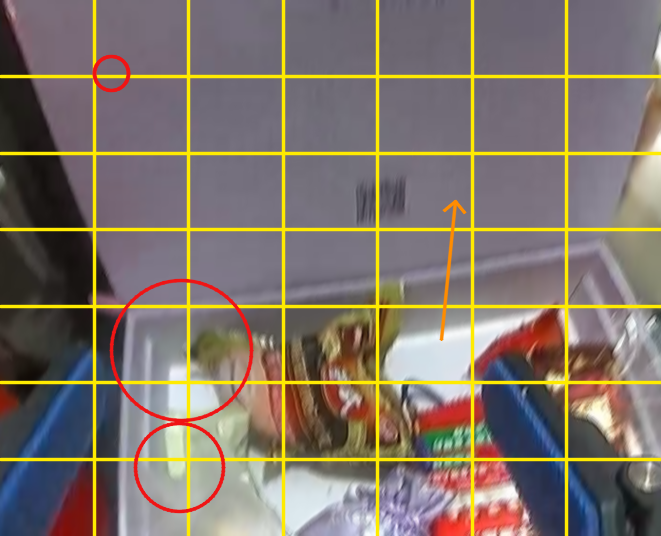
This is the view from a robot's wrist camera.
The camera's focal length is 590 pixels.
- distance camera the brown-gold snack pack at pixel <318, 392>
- 212 millimetres
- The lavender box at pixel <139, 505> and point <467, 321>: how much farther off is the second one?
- 50 millimetres
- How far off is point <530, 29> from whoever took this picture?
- 168 millimetres
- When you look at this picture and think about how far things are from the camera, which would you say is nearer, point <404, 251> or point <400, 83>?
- Point <400, 83>
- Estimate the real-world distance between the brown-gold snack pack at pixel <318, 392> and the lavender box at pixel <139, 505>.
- 93 millimetres
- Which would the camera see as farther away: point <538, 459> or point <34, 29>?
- Point <34, 29>
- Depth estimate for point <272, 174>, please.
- 196 millimetres
